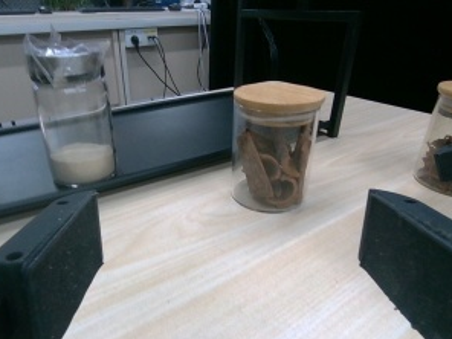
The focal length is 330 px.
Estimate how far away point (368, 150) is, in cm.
37.3
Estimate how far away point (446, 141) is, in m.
0.27
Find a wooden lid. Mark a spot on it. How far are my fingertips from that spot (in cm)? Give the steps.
Where the fingertips would meet: pixel (232, 205), depth ≈ 11.4 cm
Wooden lid: pixel (272, 96), depth ≈ 23.7 cm
Ahead = object depth - fingertip depth = 23.7 - 11.4 = 12.3 cm
Right of the fingertips ≈ 3.9 cm
Down from the fingertips ≈ -6.9 cm
Total distance = sqrt(ahead^2 + right^2 + down^2) = sqrt(12.3^2 + 3.9^2 + (-6.9)^2) = 14.6 cm
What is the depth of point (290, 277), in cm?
20.1
